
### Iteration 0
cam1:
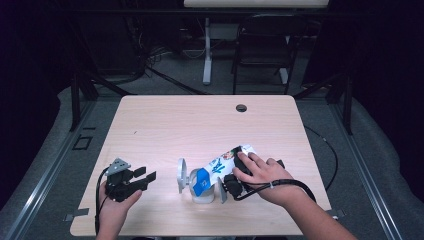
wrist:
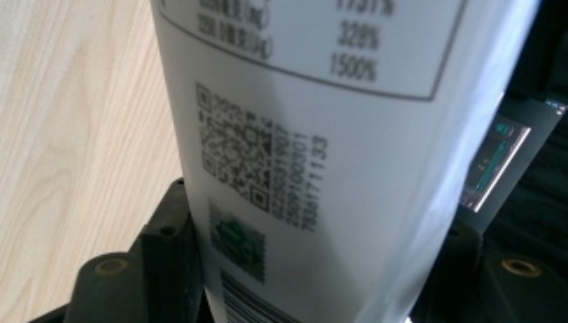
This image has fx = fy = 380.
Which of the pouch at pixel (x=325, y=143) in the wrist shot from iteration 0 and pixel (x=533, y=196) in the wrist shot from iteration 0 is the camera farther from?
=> pixel (x=533, y=196) in the wrist shot from iteration 0

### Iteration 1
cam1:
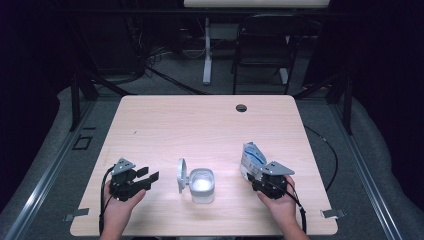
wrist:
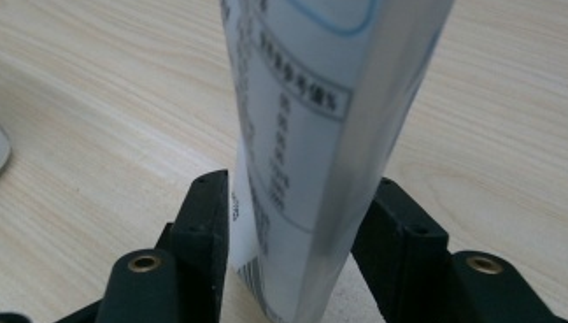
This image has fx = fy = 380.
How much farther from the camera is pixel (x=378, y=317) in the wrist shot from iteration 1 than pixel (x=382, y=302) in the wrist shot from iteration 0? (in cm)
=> 6.7
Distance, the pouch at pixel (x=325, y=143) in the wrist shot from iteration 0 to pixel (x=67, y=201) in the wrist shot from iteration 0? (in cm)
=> 23.2
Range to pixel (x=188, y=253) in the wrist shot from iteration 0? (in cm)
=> 7.8
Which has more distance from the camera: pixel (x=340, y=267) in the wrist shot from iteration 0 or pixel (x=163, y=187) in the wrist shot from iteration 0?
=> pixel (x=163, y=187) in the wrist shot from iteration 0
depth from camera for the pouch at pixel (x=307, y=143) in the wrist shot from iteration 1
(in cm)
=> 3.9
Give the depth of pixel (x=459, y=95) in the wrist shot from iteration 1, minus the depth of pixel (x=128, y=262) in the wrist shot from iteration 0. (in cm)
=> 15.0
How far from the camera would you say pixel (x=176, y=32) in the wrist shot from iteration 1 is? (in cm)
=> 23.9
